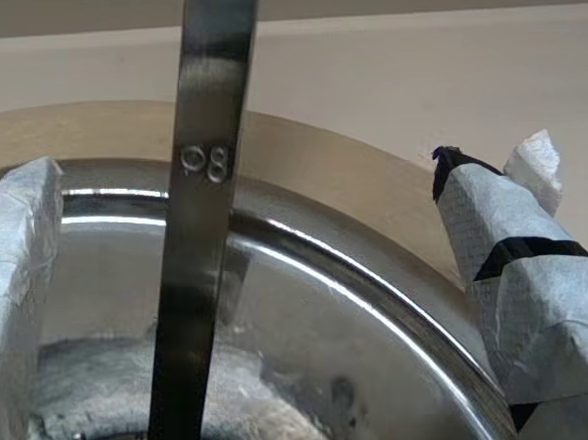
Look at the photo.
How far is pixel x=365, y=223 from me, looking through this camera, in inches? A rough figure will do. 7 inches
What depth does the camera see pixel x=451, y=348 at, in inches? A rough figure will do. 6 inches
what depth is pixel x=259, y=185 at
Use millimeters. 178 millimeters
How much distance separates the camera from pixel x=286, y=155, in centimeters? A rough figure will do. 18 centimeters
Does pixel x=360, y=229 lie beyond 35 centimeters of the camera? no
